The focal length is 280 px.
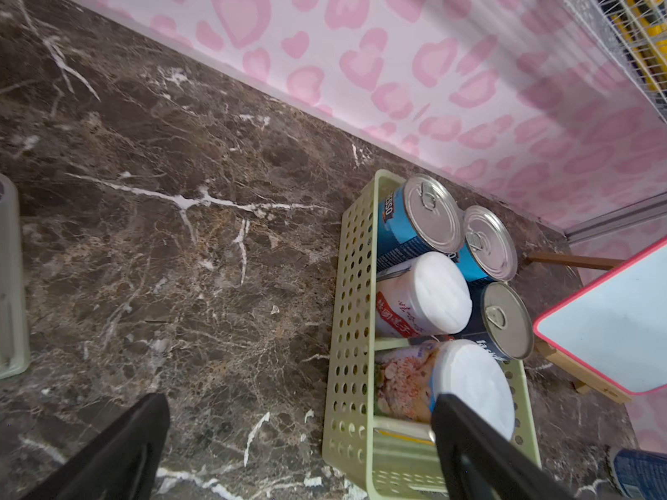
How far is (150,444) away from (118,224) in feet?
0.75

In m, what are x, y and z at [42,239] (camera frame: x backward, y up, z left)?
(-0.203, 0.008, 0.241)

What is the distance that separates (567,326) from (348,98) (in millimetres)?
418

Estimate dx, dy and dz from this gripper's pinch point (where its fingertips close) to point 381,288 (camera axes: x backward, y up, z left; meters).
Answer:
(-0.179, 0.016, -0.055)

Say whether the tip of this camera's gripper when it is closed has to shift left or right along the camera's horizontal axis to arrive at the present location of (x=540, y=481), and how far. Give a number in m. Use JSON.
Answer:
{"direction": "right", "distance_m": 0.057}

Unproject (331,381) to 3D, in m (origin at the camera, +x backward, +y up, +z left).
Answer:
(-0.288, -0.126, 0.005)

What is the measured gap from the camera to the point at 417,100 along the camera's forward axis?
1.445 feet

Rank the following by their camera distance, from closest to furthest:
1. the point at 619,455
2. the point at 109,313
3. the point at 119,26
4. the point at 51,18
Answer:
1. the point at 109,313
2. the point at 51,18
3. the point at 119,26
4. the point at 619,455

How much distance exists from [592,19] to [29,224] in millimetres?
578

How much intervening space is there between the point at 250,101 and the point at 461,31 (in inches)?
10.86

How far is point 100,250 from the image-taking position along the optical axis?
223 millimetres

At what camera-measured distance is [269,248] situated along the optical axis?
31.3 cm

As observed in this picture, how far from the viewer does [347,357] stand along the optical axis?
0.28 metres

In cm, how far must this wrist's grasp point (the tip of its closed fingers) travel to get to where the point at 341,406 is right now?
18.6

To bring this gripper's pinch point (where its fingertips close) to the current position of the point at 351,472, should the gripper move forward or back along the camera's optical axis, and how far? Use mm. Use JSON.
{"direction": "forward", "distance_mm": 127}

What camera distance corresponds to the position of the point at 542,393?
19.14 inches

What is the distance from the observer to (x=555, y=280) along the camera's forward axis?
2.119ft

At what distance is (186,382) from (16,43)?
0.35 m

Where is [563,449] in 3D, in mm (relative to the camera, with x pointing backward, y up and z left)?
(-465, -280, -339)

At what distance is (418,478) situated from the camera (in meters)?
0.31

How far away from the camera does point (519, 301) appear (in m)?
0.33

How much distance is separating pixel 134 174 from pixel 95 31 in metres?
0.18

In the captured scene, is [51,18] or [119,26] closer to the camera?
[51,18]

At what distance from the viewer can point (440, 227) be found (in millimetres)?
301

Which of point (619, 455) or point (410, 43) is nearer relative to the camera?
point (410, 43)

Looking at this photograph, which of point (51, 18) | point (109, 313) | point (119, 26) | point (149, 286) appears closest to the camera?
point (109, 313)
